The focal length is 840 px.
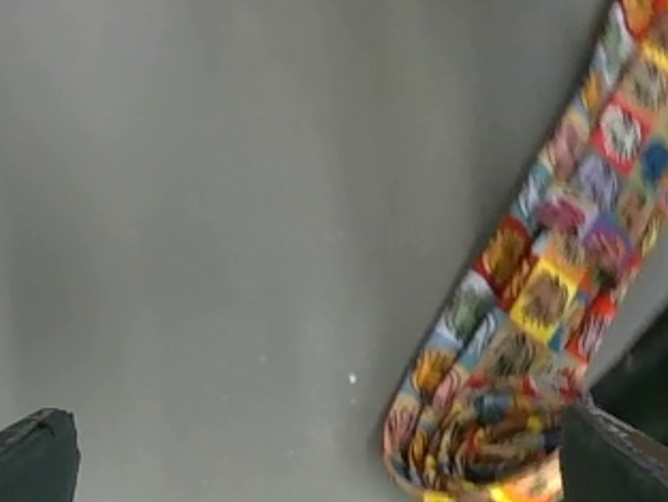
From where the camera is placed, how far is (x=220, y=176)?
0.244 m

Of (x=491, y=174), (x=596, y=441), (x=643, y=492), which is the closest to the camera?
(x=643, y=492)

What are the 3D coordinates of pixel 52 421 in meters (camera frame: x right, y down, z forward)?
(-0.048, 0.029, 0.139)

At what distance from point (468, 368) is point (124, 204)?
0.392 ft

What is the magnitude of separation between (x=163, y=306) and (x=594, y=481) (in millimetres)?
140

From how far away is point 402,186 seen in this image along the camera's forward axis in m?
0.274

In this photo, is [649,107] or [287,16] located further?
[649,107]

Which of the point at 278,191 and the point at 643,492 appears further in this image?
the point at 278,191

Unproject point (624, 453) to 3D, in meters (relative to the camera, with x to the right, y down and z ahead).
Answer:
(0.042, 0.029, 0.119)

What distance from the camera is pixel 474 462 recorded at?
25.6 centimetres

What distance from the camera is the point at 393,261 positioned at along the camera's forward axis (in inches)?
10.74

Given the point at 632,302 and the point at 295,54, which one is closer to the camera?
the point at 295,54

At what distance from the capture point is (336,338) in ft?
0.861

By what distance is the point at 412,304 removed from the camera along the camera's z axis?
0.276 m

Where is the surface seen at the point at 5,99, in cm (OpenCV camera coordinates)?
(-8.5, -3.9, 21.6)

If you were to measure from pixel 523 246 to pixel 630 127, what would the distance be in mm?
65

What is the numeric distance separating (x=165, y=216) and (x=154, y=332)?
0.107 feet

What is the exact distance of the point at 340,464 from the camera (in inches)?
10.35

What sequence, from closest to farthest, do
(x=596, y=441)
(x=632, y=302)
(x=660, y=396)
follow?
1. (x=596, y=441)
2. (x=660, y=396)
3. (x=632, y=302)

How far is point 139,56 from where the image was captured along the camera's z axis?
0.233m

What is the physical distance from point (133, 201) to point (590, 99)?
16.4 centimetres

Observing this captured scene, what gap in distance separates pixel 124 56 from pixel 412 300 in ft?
0.385

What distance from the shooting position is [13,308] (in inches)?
8.51
